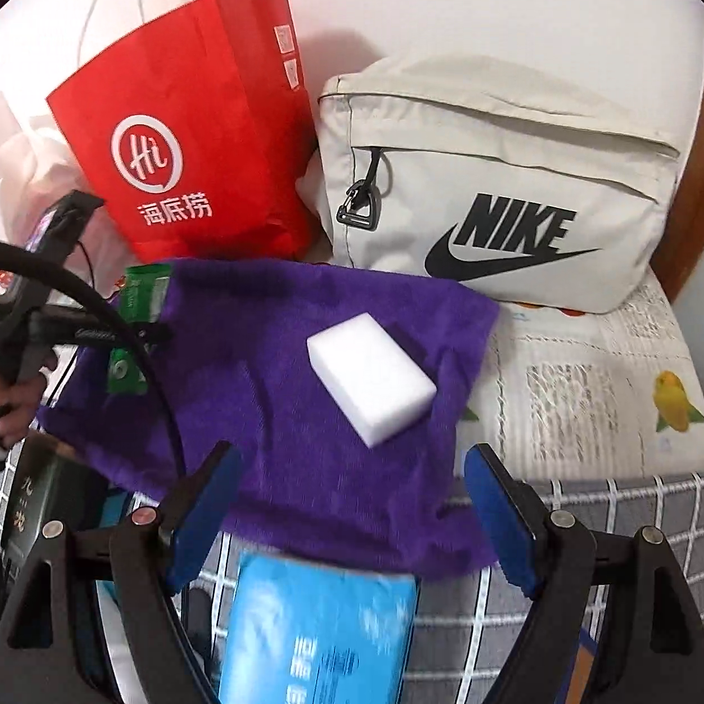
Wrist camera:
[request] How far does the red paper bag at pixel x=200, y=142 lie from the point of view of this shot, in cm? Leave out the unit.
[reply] 22
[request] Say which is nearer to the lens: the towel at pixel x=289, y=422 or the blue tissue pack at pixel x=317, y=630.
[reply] blue tissue pack
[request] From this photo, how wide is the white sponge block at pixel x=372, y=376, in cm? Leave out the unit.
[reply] 5
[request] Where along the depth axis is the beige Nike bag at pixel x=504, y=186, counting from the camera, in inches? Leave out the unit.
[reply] 8
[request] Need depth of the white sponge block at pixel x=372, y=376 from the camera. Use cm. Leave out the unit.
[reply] 21
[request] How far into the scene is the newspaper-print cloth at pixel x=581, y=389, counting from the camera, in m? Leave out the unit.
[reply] 0.23
